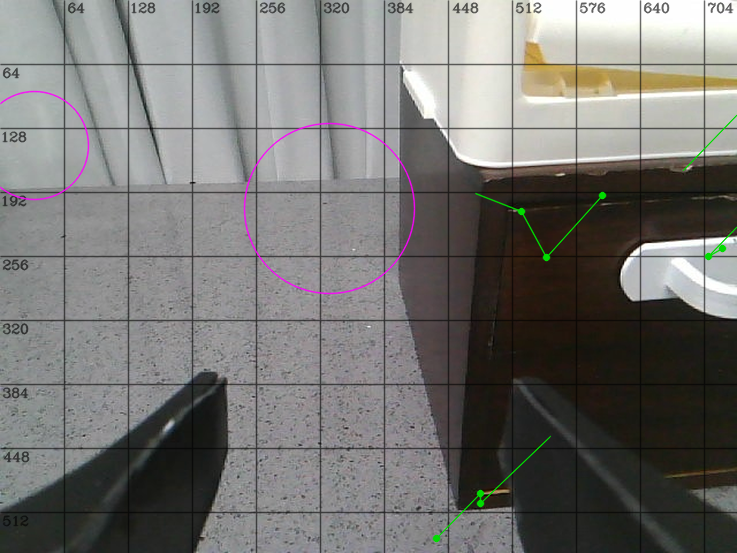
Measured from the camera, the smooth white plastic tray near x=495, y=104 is 23.0 centimetres away.
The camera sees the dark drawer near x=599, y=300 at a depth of 26.7 centimetres.
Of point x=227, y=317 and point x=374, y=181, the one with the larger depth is point x=374, y=181.
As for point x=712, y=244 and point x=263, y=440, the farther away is point x=263, y=440.
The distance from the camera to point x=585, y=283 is 26.2 centimetres.
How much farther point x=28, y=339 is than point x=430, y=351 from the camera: 9.9 centimetres.
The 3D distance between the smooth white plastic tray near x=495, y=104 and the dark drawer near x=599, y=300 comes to 10.6 centimetres.
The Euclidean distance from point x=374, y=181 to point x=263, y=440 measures 44.4 centimetres.
